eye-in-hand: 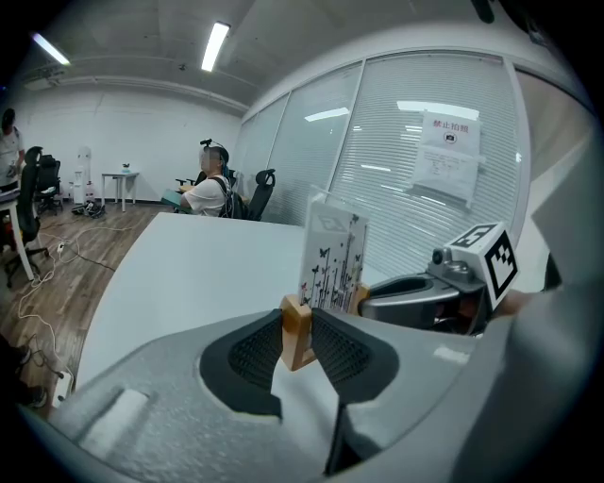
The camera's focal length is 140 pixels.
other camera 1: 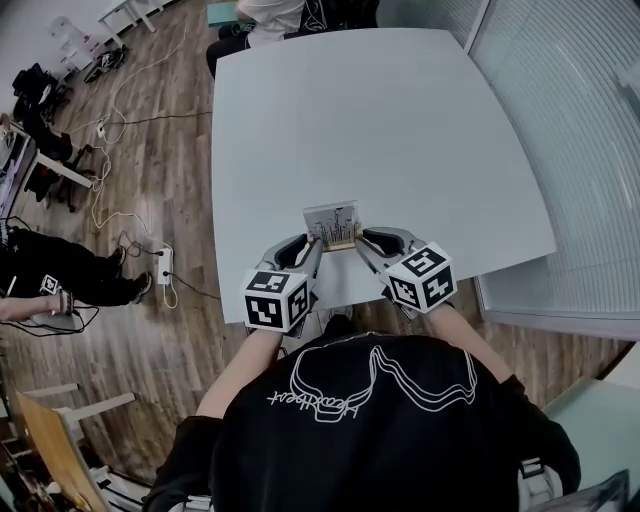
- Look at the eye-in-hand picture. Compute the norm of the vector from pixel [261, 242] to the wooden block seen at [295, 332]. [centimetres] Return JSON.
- {"estimate_cm": 57.7}
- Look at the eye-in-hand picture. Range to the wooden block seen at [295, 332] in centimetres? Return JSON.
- {"estimate_cm": 10.4}
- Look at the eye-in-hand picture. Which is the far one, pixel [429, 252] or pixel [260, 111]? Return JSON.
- {"estimate": "pixel [260, 111]"}
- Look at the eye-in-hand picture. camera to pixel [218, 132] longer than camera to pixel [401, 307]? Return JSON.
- {"estimate": true}
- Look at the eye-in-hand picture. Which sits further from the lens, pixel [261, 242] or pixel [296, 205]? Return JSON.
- {"estimate": "pixel [296, 205]"}
